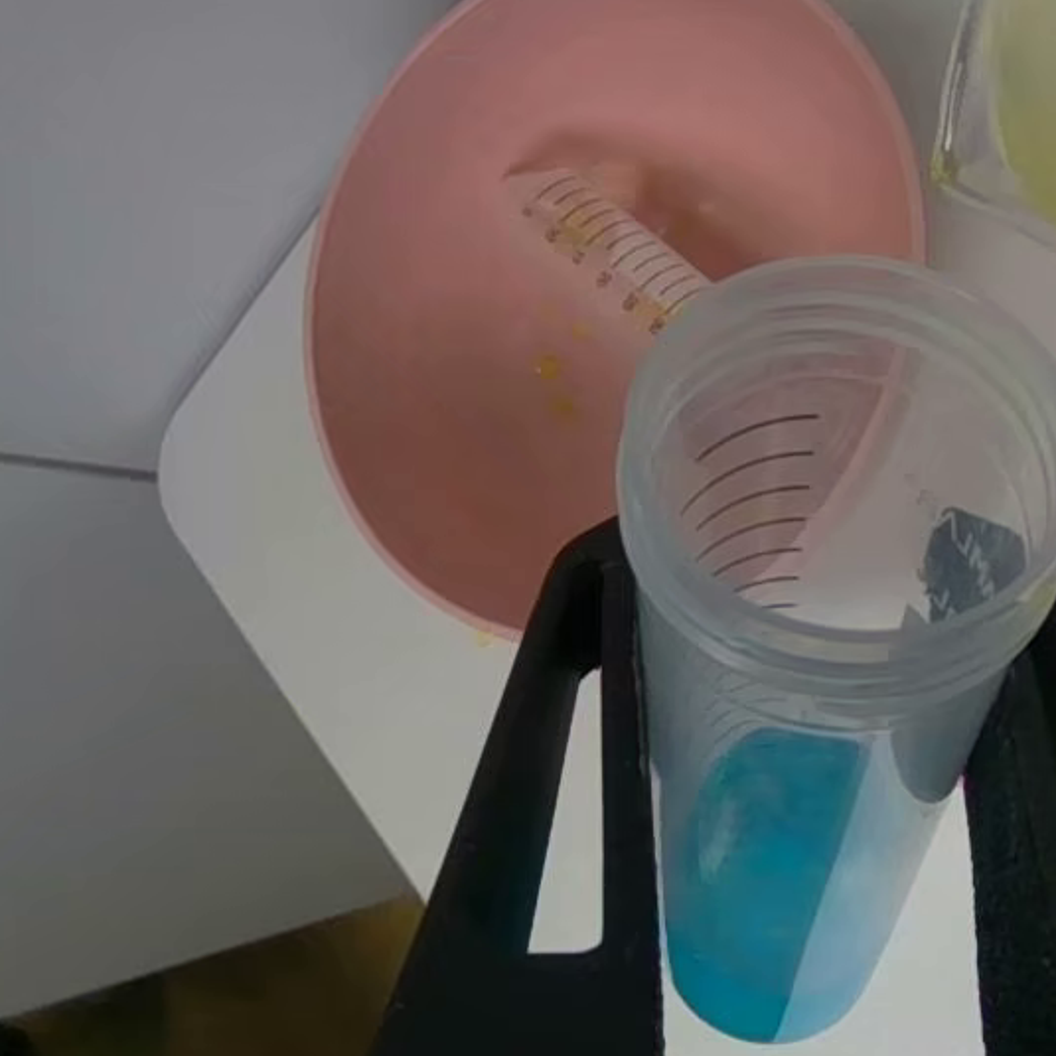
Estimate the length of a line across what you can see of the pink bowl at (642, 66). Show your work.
Actual size ~ 15.0 cm
Opposite edges: (330, 463), (826, 5)
Size in the image = sqrt((826 - 330)**2 + (463 - 5)**2) = 675 px
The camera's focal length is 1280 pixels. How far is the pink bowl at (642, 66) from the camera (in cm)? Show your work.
Distance = focal length * actual size / size in the image = 1280 * 15.0 / 675 = 28.4 cm
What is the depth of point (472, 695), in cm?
38.5
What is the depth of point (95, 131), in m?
0.323
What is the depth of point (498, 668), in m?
0.380
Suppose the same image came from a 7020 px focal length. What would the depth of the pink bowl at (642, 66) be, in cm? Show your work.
Distance = focal length * actual size / size in the image = 7020 * 15.0 / 675 = 156.0 cm
